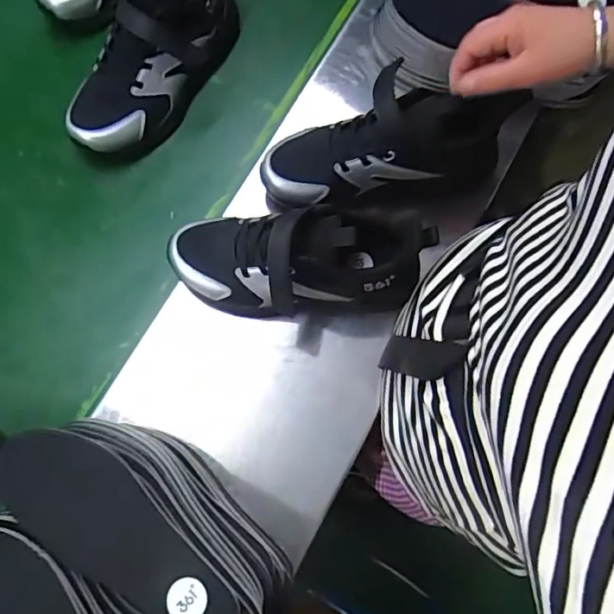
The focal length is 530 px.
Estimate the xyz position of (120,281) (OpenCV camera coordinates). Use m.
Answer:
(-0.201, -0.028, 0.556)

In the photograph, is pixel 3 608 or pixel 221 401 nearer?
pixel 3 608

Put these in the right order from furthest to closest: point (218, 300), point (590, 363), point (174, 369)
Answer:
point (174, 369), point (218, 300), point (590, 363)

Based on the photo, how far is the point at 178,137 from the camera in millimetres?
584

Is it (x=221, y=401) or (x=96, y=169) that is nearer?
(x=96, y=169)

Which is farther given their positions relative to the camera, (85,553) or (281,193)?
(281,193)

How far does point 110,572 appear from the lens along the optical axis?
370mm

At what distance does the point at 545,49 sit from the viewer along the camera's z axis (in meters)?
0.394

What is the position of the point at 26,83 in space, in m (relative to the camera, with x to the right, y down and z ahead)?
(-0.324, -0.257, 0.596)

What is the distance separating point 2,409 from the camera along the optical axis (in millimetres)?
519

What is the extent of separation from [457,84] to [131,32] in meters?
0.315

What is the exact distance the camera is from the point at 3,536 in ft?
1.191

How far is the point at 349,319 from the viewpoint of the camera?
1.748ft

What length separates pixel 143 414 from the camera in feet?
3.756

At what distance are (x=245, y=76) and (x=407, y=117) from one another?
231 millimetres

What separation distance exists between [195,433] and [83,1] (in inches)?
34.35

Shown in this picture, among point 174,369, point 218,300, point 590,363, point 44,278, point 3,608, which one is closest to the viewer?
point 590,363

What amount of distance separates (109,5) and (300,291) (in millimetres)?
410

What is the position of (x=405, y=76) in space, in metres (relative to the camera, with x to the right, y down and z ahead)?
(0.105, -0.249, 0.575)

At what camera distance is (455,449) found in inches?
14.86

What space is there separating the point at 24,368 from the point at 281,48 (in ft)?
1.566

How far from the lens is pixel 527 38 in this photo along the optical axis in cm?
39.5

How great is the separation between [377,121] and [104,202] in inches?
11.92
